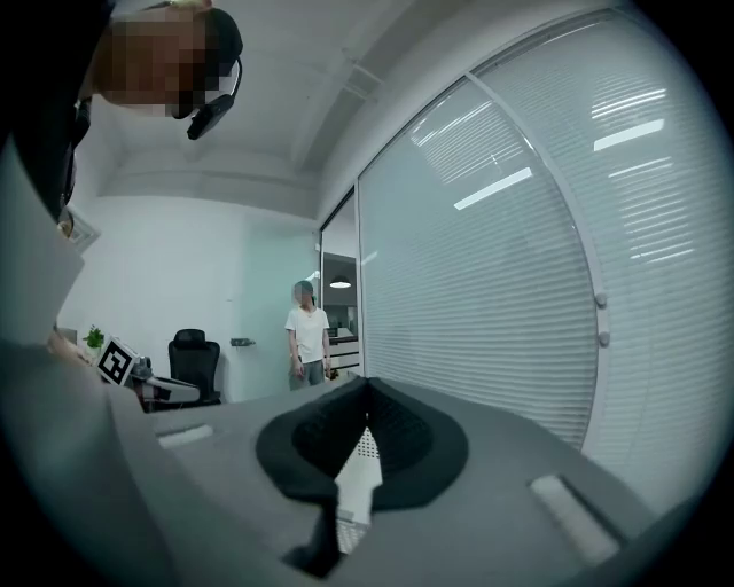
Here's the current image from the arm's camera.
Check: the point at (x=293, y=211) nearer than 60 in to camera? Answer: no
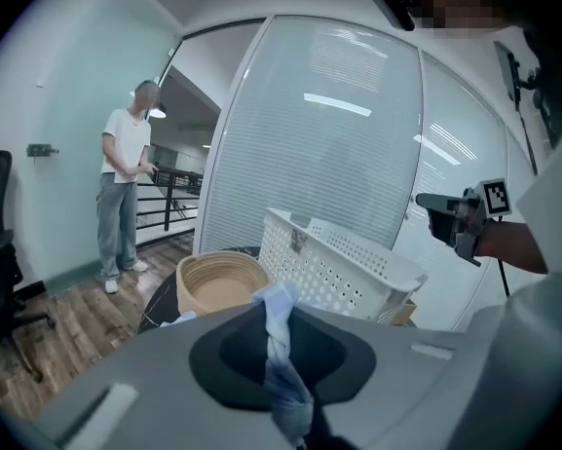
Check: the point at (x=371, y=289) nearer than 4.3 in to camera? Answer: no
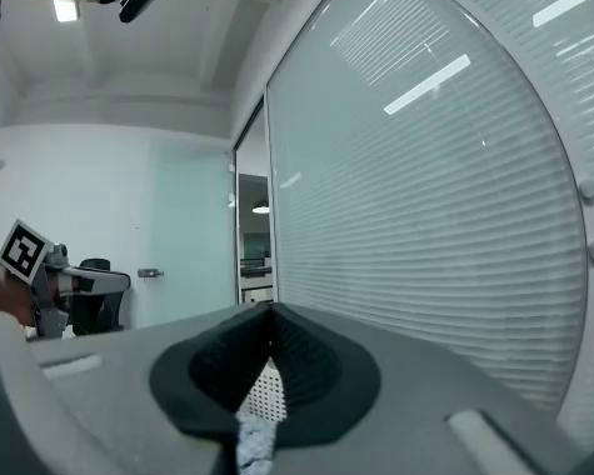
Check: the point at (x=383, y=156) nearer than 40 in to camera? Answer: yes
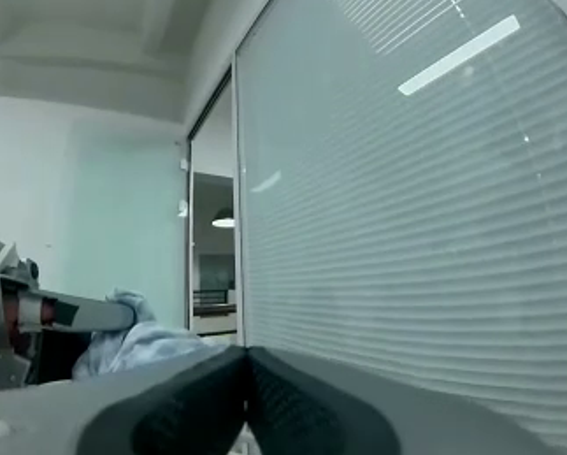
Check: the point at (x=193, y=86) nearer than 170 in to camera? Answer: yes
